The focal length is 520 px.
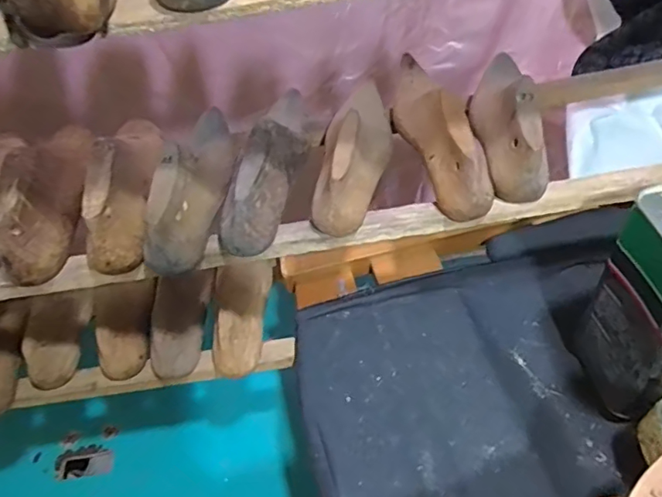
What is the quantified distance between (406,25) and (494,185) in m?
0.476

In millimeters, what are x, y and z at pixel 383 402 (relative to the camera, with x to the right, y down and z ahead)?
(58, 170, 571)

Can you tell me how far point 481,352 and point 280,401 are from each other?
38.5 cm

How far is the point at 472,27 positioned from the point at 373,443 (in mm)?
720

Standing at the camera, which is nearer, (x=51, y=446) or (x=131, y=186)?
(x=131, y=186)

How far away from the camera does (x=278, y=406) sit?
854 mm

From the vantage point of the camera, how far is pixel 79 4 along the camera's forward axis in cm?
30.1

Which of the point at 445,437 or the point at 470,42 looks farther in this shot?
the point at 470,42

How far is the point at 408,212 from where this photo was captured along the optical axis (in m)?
0.507

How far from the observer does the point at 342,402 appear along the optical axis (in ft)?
1.878

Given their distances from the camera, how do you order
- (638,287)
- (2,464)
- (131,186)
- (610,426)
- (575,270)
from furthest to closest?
1. (2,464)
2. (575,270)
3. (610,426)
4. (131,186)
5. (638,287)

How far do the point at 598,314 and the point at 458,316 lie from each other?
161 millimetres

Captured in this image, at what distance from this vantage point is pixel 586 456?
0.539 metres

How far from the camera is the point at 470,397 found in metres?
0.562

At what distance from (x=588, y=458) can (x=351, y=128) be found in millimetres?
418

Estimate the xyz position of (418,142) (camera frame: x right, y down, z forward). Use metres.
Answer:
(0.089, -0.108, 0.529)

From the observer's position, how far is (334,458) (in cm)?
53.4

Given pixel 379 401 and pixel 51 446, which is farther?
pixel 51 446

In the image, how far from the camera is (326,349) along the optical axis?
0.615m

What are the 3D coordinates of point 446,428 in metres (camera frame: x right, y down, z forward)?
(0.122, 0.190, 0.545)

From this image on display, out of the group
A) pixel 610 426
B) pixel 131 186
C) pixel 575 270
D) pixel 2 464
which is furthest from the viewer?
pixel 2 464

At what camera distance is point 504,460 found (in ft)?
1.692

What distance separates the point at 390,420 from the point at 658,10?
2.150ft
